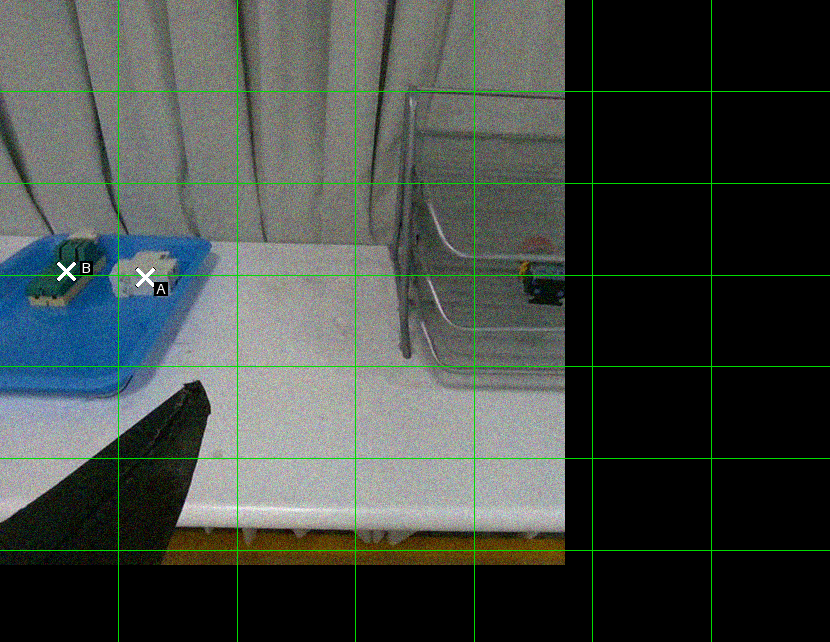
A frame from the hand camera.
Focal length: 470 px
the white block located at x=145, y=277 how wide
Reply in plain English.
That'd be about 8.3 centimeters.
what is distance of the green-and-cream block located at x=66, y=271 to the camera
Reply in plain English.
It's roughly 60.3 centimeters from the lens.
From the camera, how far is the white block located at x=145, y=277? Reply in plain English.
Its depth is about 58.4 centimeters.
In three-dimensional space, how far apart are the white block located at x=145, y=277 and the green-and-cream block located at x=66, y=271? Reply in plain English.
I get 11.3 centimeters.
